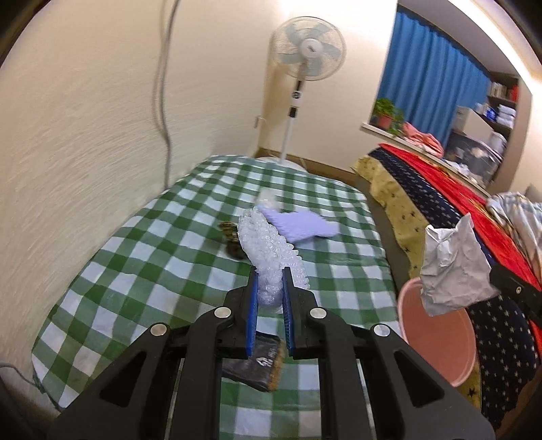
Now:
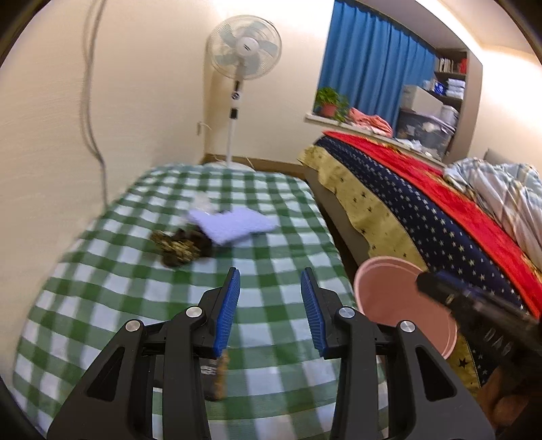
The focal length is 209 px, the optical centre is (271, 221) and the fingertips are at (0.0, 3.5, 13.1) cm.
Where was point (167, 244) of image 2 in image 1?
[236, 236]
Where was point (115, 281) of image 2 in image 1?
[176, 264]
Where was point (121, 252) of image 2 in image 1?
[184, 236]
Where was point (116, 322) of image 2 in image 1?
[174, 305]
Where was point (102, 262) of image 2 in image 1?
[163, 243]
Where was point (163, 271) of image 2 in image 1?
[227, 261]
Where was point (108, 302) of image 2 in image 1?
[168, 284]
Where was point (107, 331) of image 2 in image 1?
[165, 314]
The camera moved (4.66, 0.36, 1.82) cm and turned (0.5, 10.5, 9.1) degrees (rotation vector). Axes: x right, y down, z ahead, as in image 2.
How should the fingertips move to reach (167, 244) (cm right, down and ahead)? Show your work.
In image 1: (236, 236)
Lens distortion: too large to triangulate
Depth by eye ≈ 26.7 cm
Right of the camera ≈ -14.5 cm
Down from the camera ≈ 3.3 cm
From the fingertips = (right, down, depth) − fingertips = (-14.5, 3.3, 26.7) − (0.0, 3.5, 13.1) = (-14.5, -0.2, 13.6) cm
Would the fingertips close on that exact spot? no
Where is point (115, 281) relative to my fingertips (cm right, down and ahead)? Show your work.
In image 1: (176, 264)
Lens distortion: too large to triangulate
Depth by eye ≈ 21.2 cm
Right of the camera ≈ -20.8 cm
Down from the camera ≈ 8.0 cm
From the fingertips = (right, down, depth) − fingertips = (-20.8, 8.0, 21.2) − (0.0, 3.5, 13.1) = (-20.8, 4.5, 8.1) cm
Would the fingertips close on that exact spot? no
